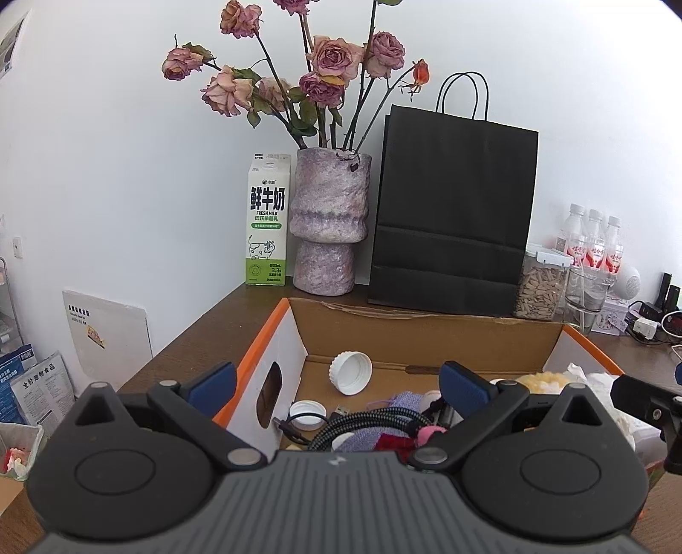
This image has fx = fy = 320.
[request] Out of the spot at pixel (83, 190) and the spot at pixel (321, 396), which one is the farther away? Use a full sentence.
[reply] Between the spot at pixel (83, 190) and the spot at pixel (321, 396), the greater distance from the camera belongs to the spot at pixel (83, 190).
[request] Depth to the spot at pixel (382, 28), please. Use a full sentence.
[reply] Looking through the camera, the spot at pixel (382, 28) is about 0.47 metres away.
[request] Say how far the spot at pixel (382, 28) is from the spot at pixel (83, 190). Use a full sentence.
[reply] The spot at pixel (83, 190) lies at a distance from the spot at pixel (382, 28) of about 0.88 metres.
[request] In terms of distance from the camera, by what margin does the spot at pixel (84, 231) exceed the spot at pixel (249, 402)? Use a full sentence.
[reply] The front-to-back separation from the spot at pixel (249, 402) back to the spot at pixel (84, 231) is 0.52 metres.
[request] Tell me how far into the scene the spot at pixel (415, 154) sits, measured from the camera. Use a full sentence.
[reply] The camera is separated from the spot at pixel (415, 154) by 0.46 metres.
[request] What's the as-the-crow-flies distance from the spot at pixel (84, 231) to the spot at pixel (249, 402)? Use a full sentence.
[reply] Measured point to point, the spot at pixel (84, 231) and the spot at pixel (249, 402) are 0.90 metres apart.
[request] Please report the distance between the lens and the spot at pixel (609, 246). Use a full sentence.
[reply] Along the camera's viewing axis, the spot at pixel (609, 246) is 0.50 metres out.
[request] I want to know how far the spot at pixel (321, 396) is from the spot at pixel (609, 246). Use a full sentence.
[reply] The spot at pixel (321, 396) and the spot at pixel (609, 246) sit about 0.67 metres from each other.
